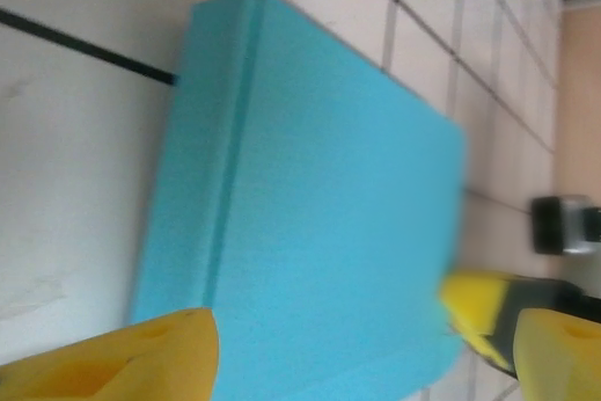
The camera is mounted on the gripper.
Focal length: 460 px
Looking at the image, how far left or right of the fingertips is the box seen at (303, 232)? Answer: 21 mm to the left
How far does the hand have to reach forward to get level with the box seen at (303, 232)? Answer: 67 mm
